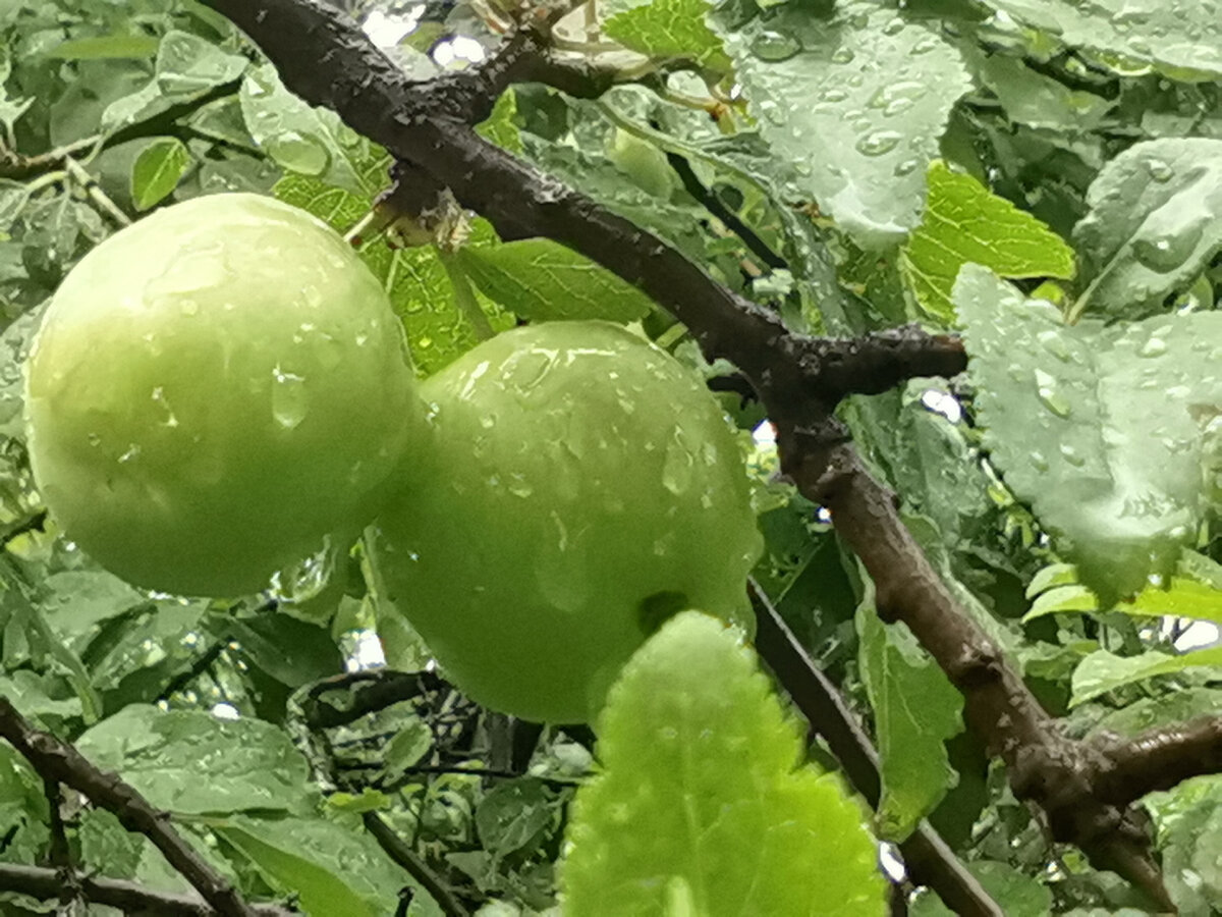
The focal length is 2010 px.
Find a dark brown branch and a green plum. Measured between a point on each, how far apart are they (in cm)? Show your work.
Dark brown branch: pixel (971, 661), depth ≈ 18.1 cm
Green plum: pixel (216, 395), depth ≈ 19.8 cm
Gap across the image ≈ 7.5 cm
Depth gap = 19.8 − 18.1 = 1.7 cm
Distance = √(gap across the image² + depth gap²) = √(7.5² + 1.7²) = 7.7 cm
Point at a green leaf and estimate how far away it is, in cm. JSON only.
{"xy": [908, 721], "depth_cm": 20.7}
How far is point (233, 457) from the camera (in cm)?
19.8
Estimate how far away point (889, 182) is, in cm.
17.8
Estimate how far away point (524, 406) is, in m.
0.213
